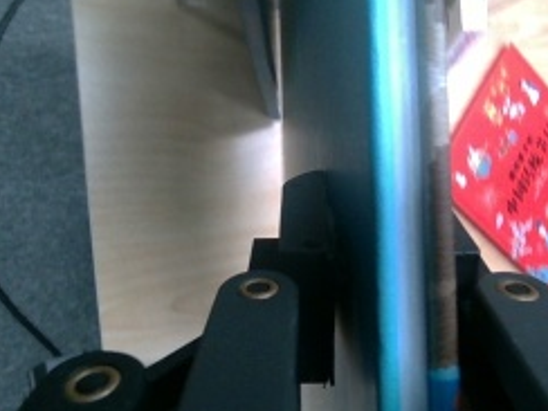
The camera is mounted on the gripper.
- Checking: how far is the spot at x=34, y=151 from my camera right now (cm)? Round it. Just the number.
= 91
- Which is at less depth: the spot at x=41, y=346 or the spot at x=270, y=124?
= spot at x=270, y=124
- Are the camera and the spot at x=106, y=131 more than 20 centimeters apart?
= yes
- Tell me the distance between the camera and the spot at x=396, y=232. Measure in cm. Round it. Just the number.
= 6
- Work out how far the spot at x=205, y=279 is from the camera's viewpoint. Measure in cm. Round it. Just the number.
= 35
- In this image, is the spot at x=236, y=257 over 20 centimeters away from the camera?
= yes
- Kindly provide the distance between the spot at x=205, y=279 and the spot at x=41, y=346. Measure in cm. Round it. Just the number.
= 68
